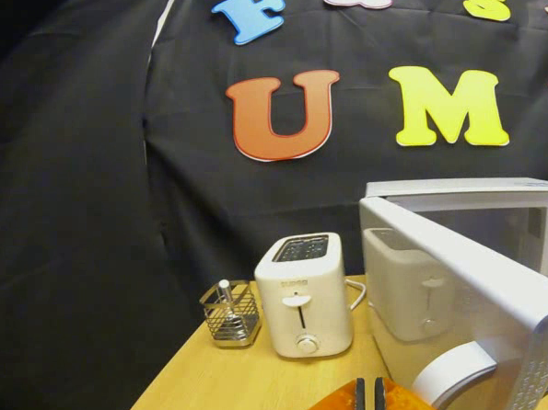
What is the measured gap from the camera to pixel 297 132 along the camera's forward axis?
0.776 meters

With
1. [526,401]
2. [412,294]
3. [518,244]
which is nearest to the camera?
[526,401]

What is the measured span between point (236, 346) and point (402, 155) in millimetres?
658

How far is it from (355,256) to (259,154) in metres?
0.408

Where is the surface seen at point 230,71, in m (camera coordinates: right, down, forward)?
(-0.165, -0.452, 0.800)

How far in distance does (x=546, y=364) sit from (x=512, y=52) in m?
1.087

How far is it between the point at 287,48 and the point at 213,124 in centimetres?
33.0

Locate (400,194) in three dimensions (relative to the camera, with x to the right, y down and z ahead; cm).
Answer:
(16.3, -1.9, 36.1)

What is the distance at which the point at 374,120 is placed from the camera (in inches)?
29.38

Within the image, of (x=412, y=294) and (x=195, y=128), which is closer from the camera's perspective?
(x=412, y=294)

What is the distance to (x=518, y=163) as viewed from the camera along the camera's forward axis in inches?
25.52

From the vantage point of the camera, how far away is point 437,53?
0.696m

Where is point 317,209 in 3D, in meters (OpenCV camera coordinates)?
(0.113, 0.012, 0.766)

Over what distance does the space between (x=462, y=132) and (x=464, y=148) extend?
5.5 centimetres

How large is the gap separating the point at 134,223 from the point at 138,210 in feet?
0.134

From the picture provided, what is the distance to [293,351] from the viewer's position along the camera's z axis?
0.376m

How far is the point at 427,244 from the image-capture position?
0.161m

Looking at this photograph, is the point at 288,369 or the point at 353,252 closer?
the point at 288,369

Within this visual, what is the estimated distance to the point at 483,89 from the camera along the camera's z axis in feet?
2.204

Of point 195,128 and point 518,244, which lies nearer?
point 518,244

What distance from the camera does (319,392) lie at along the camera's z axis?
0.977 feet

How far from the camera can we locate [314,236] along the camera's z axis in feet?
1.734

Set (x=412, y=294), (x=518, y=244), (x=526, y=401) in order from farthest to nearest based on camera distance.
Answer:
(x=518, y=244) > (x=412, y=294) > (x=526, y=401)
